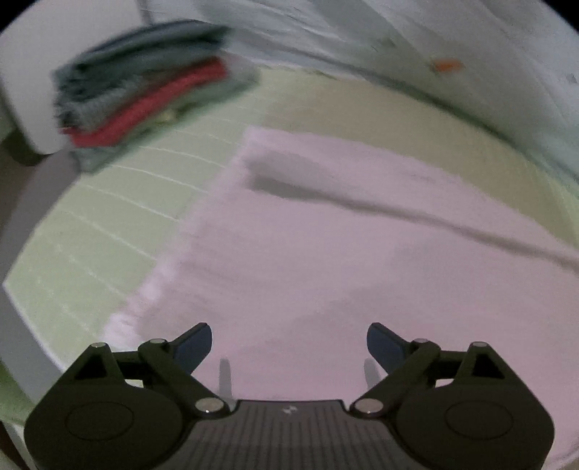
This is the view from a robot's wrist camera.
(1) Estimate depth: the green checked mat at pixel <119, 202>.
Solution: 26.7 centimeters
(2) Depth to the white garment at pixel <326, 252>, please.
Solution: 23.9 centimeters
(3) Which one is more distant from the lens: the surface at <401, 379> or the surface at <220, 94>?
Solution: the surface at <220, 94>
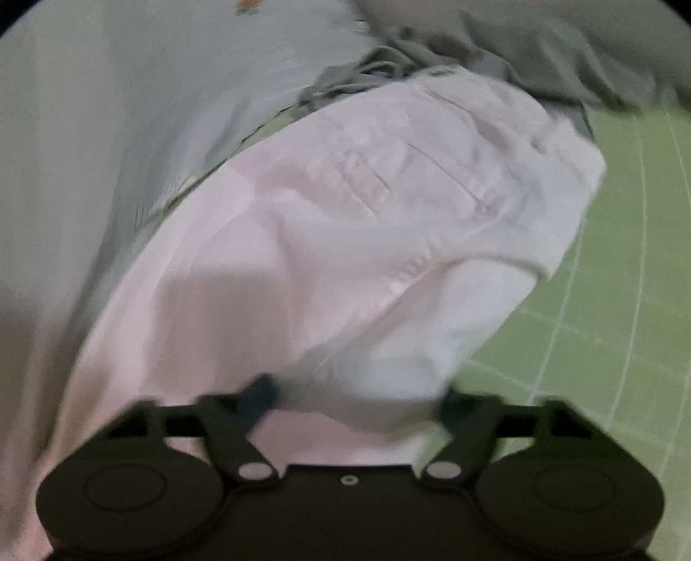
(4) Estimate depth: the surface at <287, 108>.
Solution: 37.5 centimeters
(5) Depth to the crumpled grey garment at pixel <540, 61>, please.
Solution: 20.0 centimeters
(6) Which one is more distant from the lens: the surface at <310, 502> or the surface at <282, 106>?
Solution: the surface at <282, 106>
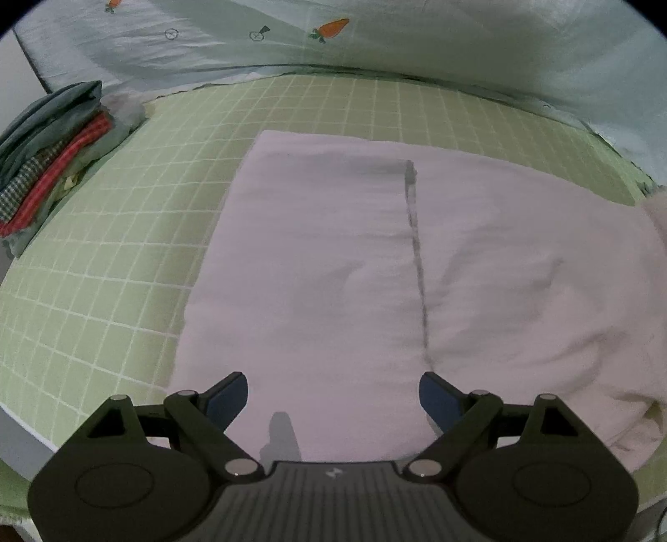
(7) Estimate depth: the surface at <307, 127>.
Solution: 35.8 centimeters
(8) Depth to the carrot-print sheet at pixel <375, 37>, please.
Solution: 35.8 centimeters
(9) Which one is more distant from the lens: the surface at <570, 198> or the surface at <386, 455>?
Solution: the surface at <570, 198>
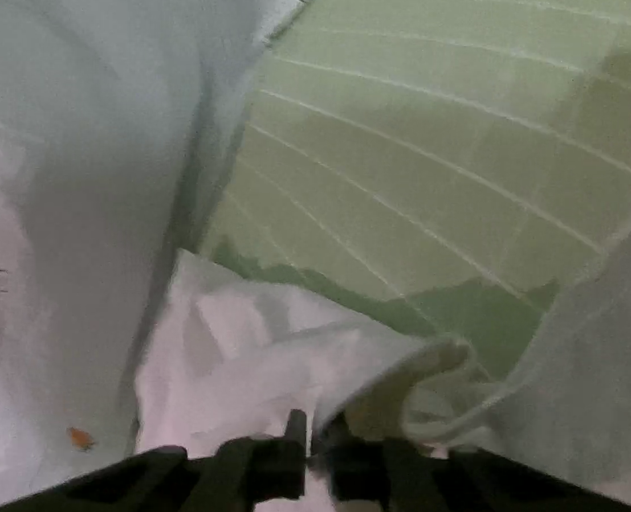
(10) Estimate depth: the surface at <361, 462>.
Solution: 8.6 centimeters
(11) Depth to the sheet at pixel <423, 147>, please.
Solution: 19.4 centimeters
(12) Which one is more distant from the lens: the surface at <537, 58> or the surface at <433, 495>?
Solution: the surface at <537, 58>
